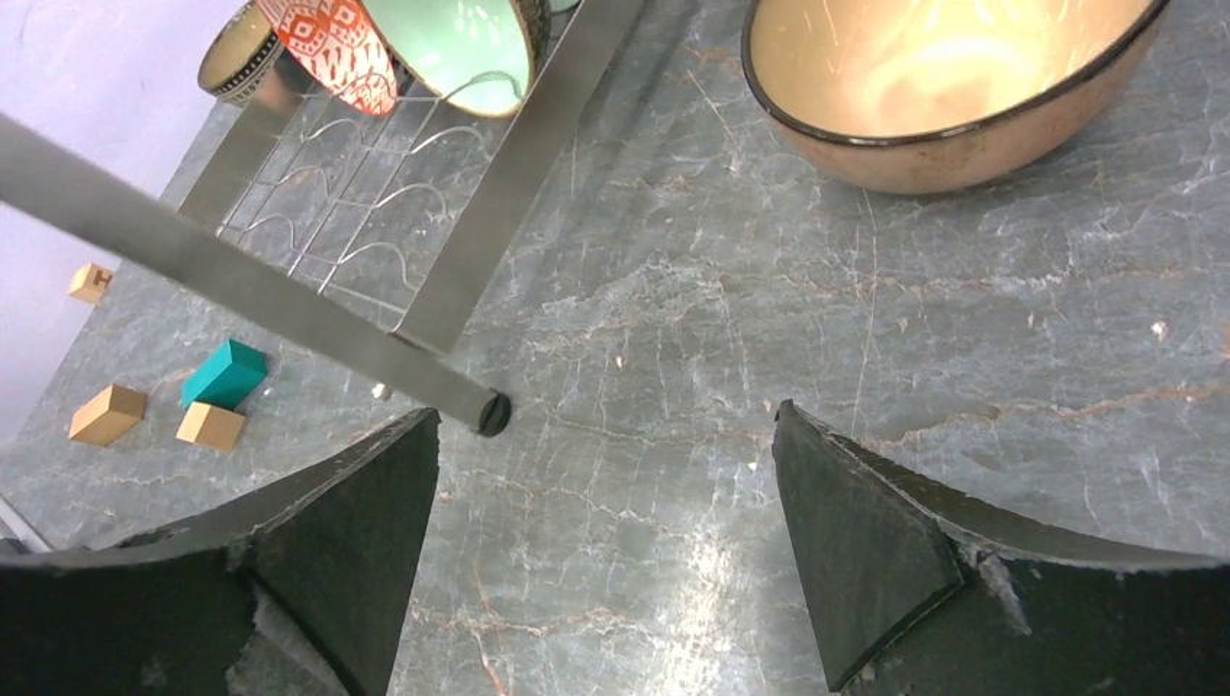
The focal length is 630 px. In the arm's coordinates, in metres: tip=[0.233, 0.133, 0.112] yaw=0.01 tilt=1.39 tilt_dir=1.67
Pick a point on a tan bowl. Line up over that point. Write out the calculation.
Tan bowl: at (924, 93)
Going straight down, the gripper lands at: (743, 510)
Error right in the picture: about 0.097 m
Error up in the picture: about 0.154 m
Picture right, in the arm's axes = (cos(yaw), sin(yaw)) = (cos(0.01), sin(0.01)) = (1.000, 0.010)
Picture up, in the arm's axes = (-sin(yaw), cos(yaw)) = (-0.010, 1.000)
Move = error right * picture right + error up * picture up = 0.097 * (1.000, 0.010) + 0.154 * (-0.010, 1.000) = (0.095, 0.155) m
Goal = tip + move = (0.233, 0.133) + (0.095, 0.155) = (0.328, 0.288) m
Length of the move = sqrt(0.095^2 + 0.155^2) = 0.182 m
Already lined up (within 0.02 m)? 0.182 >= 0.02, so no
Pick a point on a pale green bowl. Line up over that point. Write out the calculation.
Pale green bowl: at (467, 44)
Going straight down, the gripper lands at: (743, 510)
Error right in the picture: about -0.108 m
Error up in the picture: about 0.255 m
Picture right, in the arm's axes = (cos(yaw), sin(yaw)) = (cos(0.01), sin(0.01)) = (1.000, 0.010)
Picture up, in the arm's axes = (-sin(yaw), cos(yaw)) = (-0.010, 1.000)
Move = error right * picture right + error up * picture up = -0.108 * (1.000, 0.010) + 0.255 * (-0.010, 1.000) = (-0.111, 0.254) m
Goal = tip + move = (0.233, 0.133) + (-0.111, 0.254) = (0.122, 0.387) m
Length of the move = sqrt((-0.111)^2 + 0.254^2) = 0.277 m
Already lined up (within 0.02 m)? 0.277 >= 0.02, so no
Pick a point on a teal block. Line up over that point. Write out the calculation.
Teal block: at (228, 376)
Going straight down, the gripper lands at: (743, 510)
Error right in the picture: about -0.331 m
Error up in the picture: about 0.122 m
Picture right, in the arm's axes = (cos(yaw), sin(yaw)) = (cos(0.01), sin(0.01)) = (1.000, 0.010)
Picture up, in the arm's axes = (-sin(yaw), cos(yaw)) = (-0.010, 1.000)
Move = error right * picture right + error up * picture up = -0.331 * (1.000, 0.010) + 0.122 * (-0.010, 1.000) = (-0.332, 0.119) m
Goal = tip + move = (0.233, 0.133) + (-0.332, 0.119) = (-0.099, 0.252) m
Length of the move = sqrt((-0.332)^2 + 0.119^2) = 0.353 m
Already lined up (within 0.02 m)? 0.353 >= 0.02, so no
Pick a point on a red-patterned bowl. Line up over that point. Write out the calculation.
Red-patterned bowl: at (322, 28)
Going straight down, the gripper lands at: (743, 510)
Error right in the picture: about -0.223 m
Error up in the picture: about 0.322 m
Picture right, in the arm's axes = (cos(yaw), sin(yaw)) = (cos(0.01), sin(0.01)) = (1.000, 0.010)
Picture up, in the arm's axes = (-sin(yaw), cos(yaw)) = (-0.010, 1.000)
Move = error right * picture right + error up * picture up = -0.223 * (1.000, 0.010) + 0.322 * (-0.010, 1.000) = (-0.226, 0.320) m
Goal = tip + move = (0.233, 0.133) + (-0.226, 0.320) = (0.007, 0.453) m
Length of the move = sqrt((-0.226)^2 + 0.320^2) = 0.392 m
Already lined up (within 0.02 m)? 0.392 >= 0.02, so no
